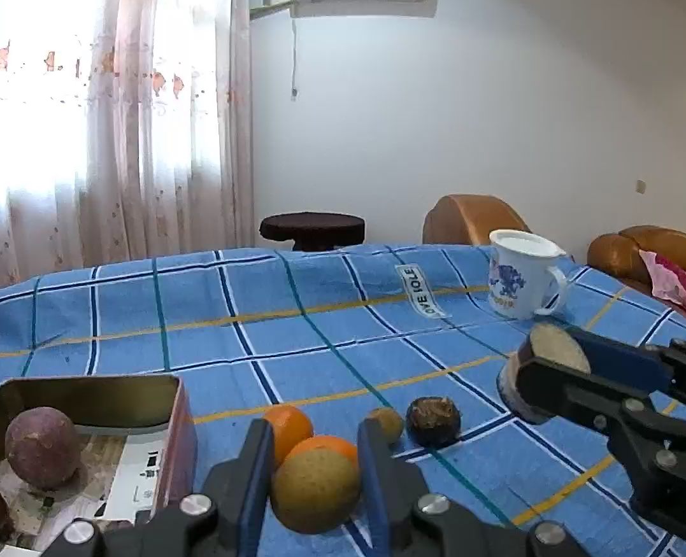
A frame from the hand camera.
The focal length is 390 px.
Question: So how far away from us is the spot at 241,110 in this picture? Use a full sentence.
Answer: The range from the camera to the spot at 241,110 is 229 centimeters.

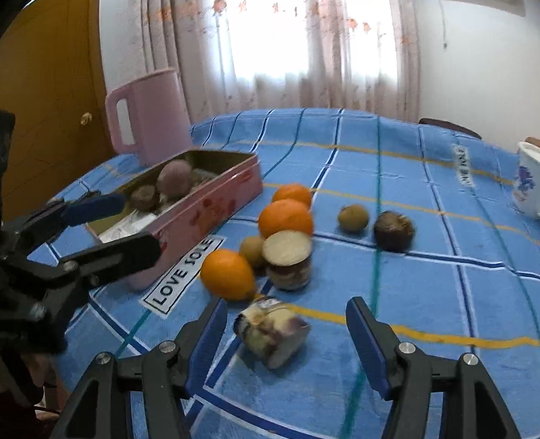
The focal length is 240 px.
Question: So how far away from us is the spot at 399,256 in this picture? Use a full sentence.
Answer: The range from the camera to the spot at 399,256 is 17 centimeters.

